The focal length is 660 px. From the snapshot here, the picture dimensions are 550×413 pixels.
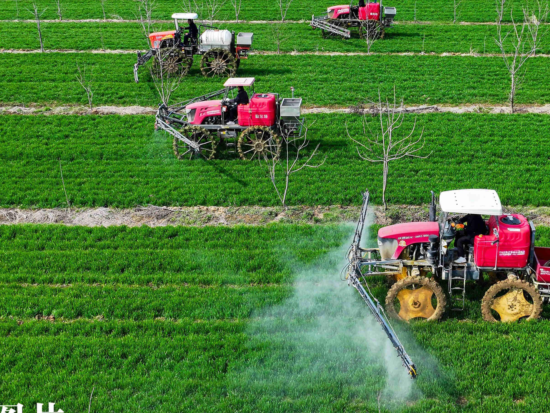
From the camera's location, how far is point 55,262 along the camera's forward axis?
15.3 m

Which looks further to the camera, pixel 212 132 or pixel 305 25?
pixel 305 25

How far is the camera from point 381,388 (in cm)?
1103

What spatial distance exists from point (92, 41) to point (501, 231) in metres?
28.2

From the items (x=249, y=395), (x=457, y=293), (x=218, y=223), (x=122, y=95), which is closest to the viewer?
(x=249, y=395)

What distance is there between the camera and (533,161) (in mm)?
19978

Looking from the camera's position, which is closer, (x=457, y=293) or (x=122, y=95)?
(x=457, y=293)

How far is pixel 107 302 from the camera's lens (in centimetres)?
1361

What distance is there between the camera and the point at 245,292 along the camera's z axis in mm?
13913

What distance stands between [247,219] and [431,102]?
1164 centimetres

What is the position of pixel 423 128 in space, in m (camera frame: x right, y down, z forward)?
(5.10, -2.66, 22.64)

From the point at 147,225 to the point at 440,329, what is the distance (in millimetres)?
8150

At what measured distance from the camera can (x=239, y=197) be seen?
18.3 m

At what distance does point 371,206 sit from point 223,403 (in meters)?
8.37

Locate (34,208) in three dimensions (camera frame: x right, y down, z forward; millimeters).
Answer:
(-6532, 53, 18312)

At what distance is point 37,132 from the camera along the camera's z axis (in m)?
23.1

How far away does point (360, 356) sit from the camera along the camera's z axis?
1185cm

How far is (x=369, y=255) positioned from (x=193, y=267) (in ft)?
13.0

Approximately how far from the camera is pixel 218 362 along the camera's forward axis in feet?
38.6

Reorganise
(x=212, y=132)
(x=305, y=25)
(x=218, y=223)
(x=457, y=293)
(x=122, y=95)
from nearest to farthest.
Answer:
(x=457, y=293) → (x=218, y=223) → (x=212, y=132) → (x=122, y=95) → (x=305, y=25)

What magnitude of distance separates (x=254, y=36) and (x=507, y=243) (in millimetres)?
25921

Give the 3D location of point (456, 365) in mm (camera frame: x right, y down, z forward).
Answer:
(3148, 2744, 11399)

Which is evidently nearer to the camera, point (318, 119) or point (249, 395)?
point (249, 395)
